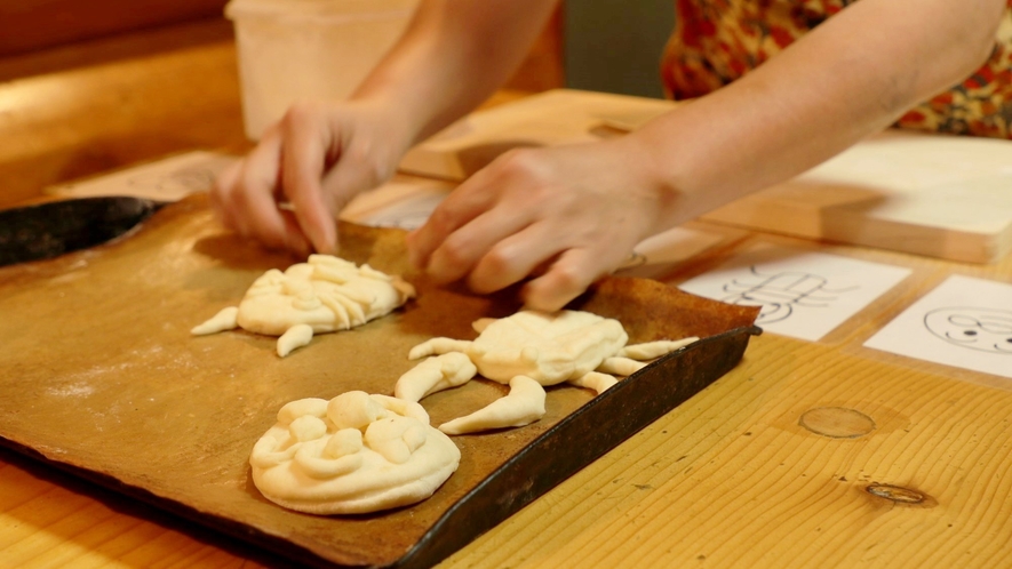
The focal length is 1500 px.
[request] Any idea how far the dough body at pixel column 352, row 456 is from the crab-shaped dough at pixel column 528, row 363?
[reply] 4 inches
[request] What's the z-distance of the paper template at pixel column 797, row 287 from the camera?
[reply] 31 inches
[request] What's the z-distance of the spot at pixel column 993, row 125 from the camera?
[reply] 38 inches
